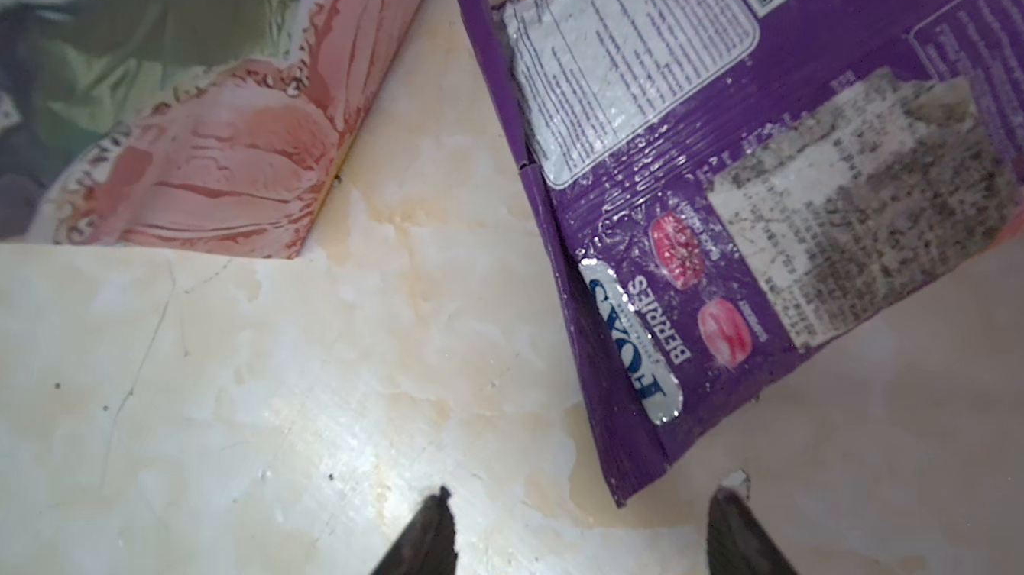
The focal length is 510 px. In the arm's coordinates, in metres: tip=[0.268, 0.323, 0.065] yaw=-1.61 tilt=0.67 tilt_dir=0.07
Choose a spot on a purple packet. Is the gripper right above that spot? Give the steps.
Purple packet: at (778, 150)
Where the gripper would land: (587, 458)
Offset right in the image ~ 0.046 m
Offset up in the image ~ 0.070 m
Image right, in the arm's axes = (cos(yaw), sin(yaw)) = (cos(-1.61), sin(-1.61)) = (-0.039, -0.999)
Image up, in the arm's axes = (-sin(yaw), cos(yaw)) = (0.999, -0.039)
Move = offset right * image right + offset up * image up = 0.046 * (-0.039, -0.999) + 0.070 * (0.999, -0.039) = (0.068, -0.049) m
New position = tip + move = (0.268, 0.323) + (0.068, -0.049) = (0.336, 0.274) m
Length of the move = sqrt(0.068**2 + (-0.049)**2) = 0.084 m
Lined up (within 0.02 m)? 0.084 >= 0.02, so no
